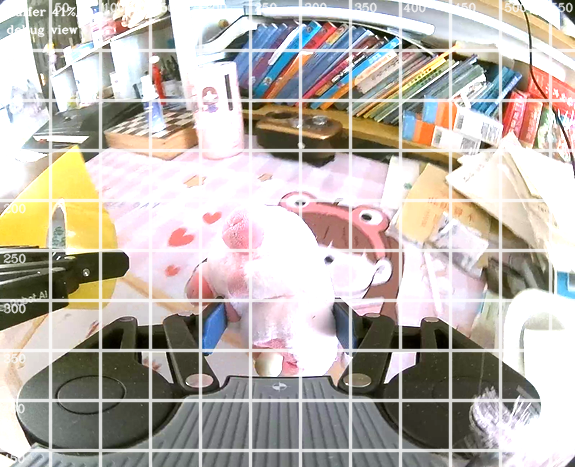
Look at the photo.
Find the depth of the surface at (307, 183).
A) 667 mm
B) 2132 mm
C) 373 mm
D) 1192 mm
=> C) 373 mm
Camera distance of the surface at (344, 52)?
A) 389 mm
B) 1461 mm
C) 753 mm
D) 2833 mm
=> A) 389 mm
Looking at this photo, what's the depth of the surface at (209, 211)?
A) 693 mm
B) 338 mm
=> B) 338 mm
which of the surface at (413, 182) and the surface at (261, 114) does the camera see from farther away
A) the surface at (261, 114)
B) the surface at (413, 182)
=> A) the surface at (261, 114)
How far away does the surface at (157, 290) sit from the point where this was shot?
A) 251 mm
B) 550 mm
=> A) 251 mm
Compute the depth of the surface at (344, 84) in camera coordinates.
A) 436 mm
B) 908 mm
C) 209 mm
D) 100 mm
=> A) 436 mm
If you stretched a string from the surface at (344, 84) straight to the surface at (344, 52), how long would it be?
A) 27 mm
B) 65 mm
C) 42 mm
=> B) 65 mm
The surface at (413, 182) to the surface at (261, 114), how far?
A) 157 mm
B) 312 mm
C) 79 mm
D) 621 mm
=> B) 312 mm
